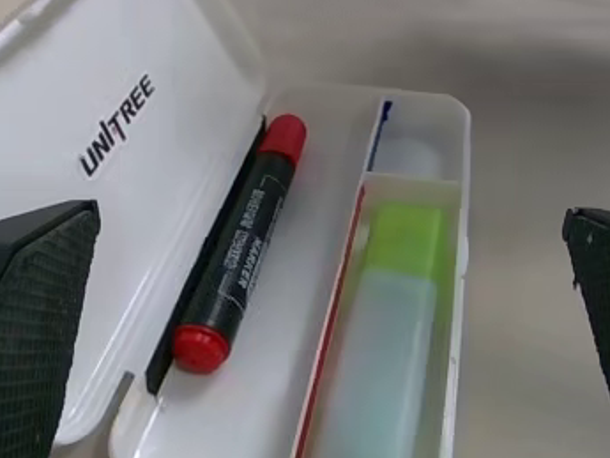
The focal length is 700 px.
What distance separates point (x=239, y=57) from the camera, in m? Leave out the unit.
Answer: 0.294
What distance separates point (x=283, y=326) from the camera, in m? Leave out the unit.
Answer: 0.223
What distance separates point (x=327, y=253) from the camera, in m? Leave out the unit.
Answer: 0.247
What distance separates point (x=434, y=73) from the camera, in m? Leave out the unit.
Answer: 0.332
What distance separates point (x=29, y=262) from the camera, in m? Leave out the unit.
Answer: 0.078
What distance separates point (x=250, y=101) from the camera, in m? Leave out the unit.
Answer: 0.298
